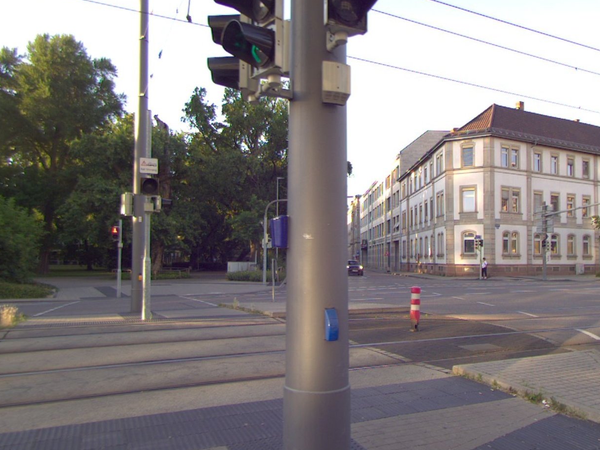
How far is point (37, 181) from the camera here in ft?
149

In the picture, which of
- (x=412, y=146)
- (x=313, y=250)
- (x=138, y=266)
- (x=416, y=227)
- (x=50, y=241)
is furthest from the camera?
(x=412, y=146)

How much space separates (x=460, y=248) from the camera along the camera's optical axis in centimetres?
4236

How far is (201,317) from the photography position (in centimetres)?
1059

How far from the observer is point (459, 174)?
42.7 m

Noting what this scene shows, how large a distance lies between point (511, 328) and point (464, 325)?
860 mm

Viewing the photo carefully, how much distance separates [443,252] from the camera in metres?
43.3

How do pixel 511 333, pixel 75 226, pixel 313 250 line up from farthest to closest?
pixel 75 226 → pixel 511 333 → pixel 313 250

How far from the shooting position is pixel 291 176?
3.04 m

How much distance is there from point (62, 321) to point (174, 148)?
30179 millimetres

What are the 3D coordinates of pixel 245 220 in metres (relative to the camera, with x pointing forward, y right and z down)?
(36.45, -3.95, -0.34)

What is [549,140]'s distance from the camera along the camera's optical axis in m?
44.4

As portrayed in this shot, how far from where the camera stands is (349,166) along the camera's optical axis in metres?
48.5

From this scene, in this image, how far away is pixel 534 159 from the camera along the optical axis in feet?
148

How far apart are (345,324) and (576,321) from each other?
16.5 feet

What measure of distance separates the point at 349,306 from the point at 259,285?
1518 cm

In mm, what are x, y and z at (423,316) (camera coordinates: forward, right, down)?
(10596, 2771, 1974)

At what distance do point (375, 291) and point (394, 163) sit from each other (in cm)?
5287

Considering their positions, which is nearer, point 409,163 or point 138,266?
point 138,266

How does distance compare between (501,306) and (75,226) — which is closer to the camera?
(501,306)

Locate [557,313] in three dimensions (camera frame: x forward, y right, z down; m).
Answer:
(11.05, 6.16, 2.03)

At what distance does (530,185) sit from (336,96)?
46114mm
